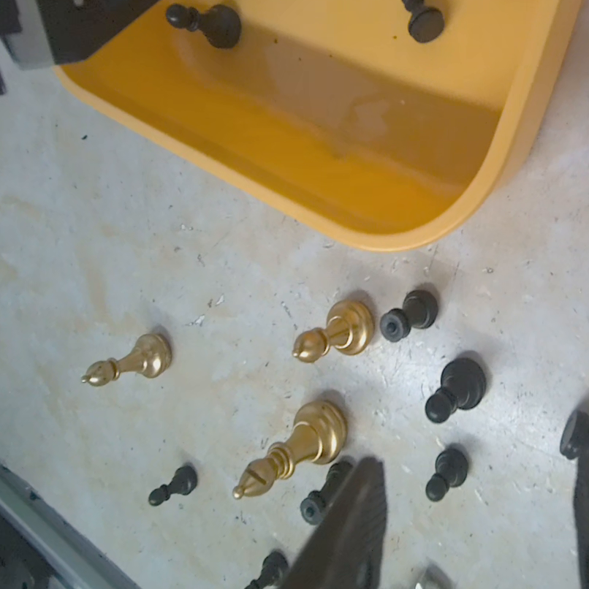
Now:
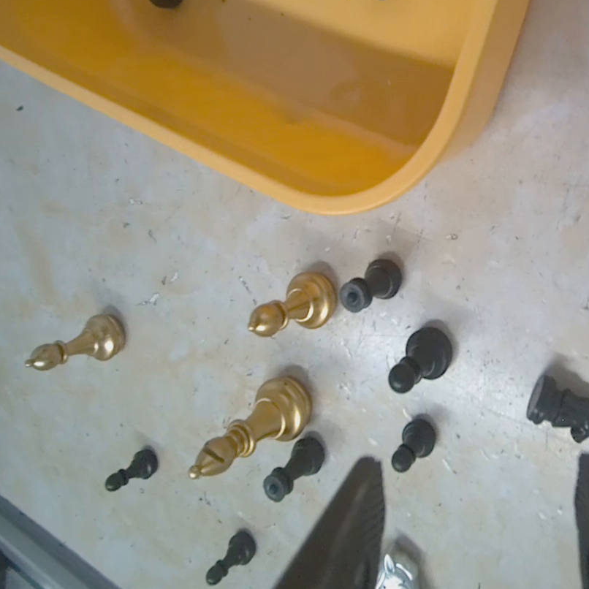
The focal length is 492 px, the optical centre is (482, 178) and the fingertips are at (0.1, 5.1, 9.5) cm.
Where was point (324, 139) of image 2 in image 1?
[367, 176]
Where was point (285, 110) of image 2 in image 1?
[330, 146]
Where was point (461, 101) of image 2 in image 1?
[505, 149]
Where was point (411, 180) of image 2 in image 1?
[455, 221]
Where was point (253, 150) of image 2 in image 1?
[303, 187]
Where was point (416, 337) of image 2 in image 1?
[451, 367]
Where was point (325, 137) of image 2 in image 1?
[369, 173]
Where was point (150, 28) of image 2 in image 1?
[207, 67]
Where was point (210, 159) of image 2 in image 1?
[258, 191]
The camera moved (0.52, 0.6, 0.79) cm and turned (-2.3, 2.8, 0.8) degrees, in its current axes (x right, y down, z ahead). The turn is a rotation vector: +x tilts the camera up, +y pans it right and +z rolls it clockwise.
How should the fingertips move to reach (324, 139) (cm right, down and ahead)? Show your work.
In image 1: (367, 176)
Lens distortion: small, but non-square pixels can throw off triangulation
Estimated depth ≈ 20.6 cm
Right of the camera = (x − centre x) × depth / focal length = (324 − 482) × 20.6 / 492 = -6.6 cm
Down from the camera = (y − centre y) × depth / focal length = (139 − 178) × 20.6 / 492 = -1.6 cm
Offset = (right, down, depth) − fingertips = (-6.6, -1.6, 20.6) − (0.1, 5.1, 9.5) = (-6.7, -6.7, 11.1) cm
Is that point where the fingertips would close? no
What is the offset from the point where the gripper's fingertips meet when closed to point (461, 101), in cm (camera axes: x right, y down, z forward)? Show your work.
In image 1: (505, 149)
Lens distortion: small, but non-square pixels can throw off triangulation
Estimated depth ≈ 13.3 cm
Right of the camera = (x − centre x) × depth / focal length = (461 − 482) × 13.3 / 492 = -0.6 cm
Down from the camera = (y − centre y) × depth / focal length = (101 − 178) × 13.3 / 492 = -2.1 cm
Offset = (right, down, depth) − fingertips = (-0.6, -2.1, 13.3) − (0.1, 5.1, 9.5) = (-0.7, -7.2, 3.8) cm
Is that point where the fingertips would close? no
